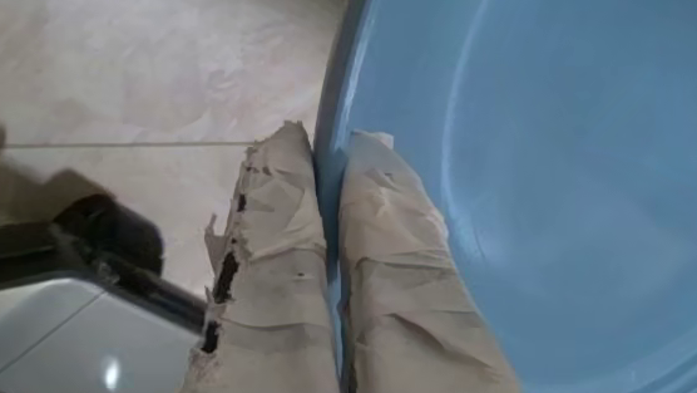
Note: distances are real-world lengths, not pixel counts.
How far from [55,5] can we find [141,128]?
0.133 m

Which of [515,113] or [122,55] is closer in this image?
[515,113]

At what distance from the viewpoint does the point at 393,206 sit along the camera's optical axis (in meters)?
0.119

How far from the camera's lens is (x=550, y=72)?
17.8 cm

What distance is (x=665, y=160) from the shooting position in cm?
20.0

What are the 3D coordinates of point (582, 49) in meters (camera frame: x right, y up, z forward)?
(0.049, 0.031, 0.179)

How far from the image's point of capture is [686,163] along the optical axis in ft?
0.669

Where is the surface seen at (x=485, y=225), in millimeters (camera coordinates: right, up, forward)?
(29, -6, 181)

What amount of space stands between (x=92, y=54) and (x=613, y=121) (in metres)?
0.553

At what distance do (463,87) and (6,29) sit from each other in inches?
21.52

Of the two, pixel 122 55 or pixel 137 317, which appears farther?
pixel 122 55

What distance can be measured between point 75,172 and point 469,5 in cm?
59.6

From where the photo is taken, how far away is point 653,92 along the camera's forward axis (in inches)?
7.58

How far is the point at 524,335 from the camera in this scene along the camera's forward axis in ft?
0.635

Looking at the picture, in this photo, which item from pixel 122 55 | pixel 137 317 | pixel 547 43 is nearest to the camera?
pixel 547 43

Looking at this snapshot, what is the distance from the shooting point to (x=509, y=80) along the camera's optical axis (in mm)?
173

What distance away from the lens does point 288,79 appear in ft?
2.530

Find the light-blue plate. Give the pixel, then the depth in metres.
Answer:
(692, 123), 0.201 metres
